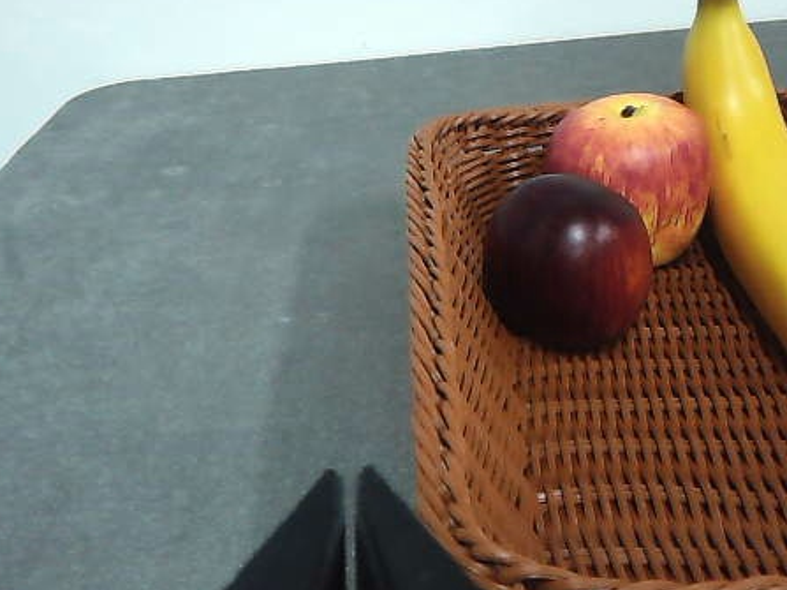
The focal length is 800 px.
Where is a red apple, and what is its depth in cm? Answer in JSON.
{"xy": [641, 145], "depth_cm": 32.2}
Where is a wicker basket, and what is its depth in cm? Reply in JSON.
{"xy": [676, 502], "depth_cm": 24.8}
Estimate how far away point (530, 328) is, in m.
0.31
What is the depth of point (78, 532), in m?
0.28
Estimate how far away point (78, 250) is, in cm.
44.9
